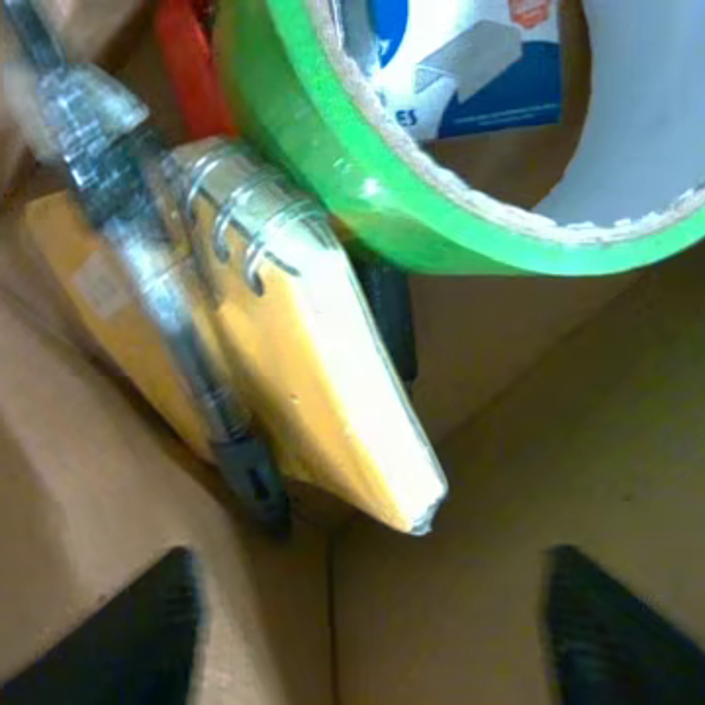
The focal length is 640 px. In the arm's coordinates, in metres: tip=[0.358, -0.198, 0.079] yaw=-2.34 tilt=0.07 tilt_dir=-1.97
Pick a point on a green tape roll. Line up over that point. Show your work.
Green tape roll: pixel (660, 179)
Going straight down, the gripper lands at: (366, 467)
Gap right in the image ≈ 0.048 m
Gap up in the image ≈ 0.054 m
Image right, in the arm's axes = (cos(yaw), sin(yaw)) = (cos(-2.34), sin(-2.34)) = (-0.696, -0.718)
Image up, in the arm's axes = (-sin(yaw), cos(yaw)) = (0.718, -0.696)
Move = gap right × image right + gap up × image up = 0.048 × (-0.696, -0.718) + 0.054 × (0.718, -0.696) = (0.005, -0.072) m
Target = tip + move = (0.358, -0.198) + (0.005, -0.072) = (0.363, -0.270) m
Length of the move = √(0.005² + (-0.072)²) = 0.072 m
Lined up before the move (within 0.02 m)? 0.072 ≥ 0.02, so no
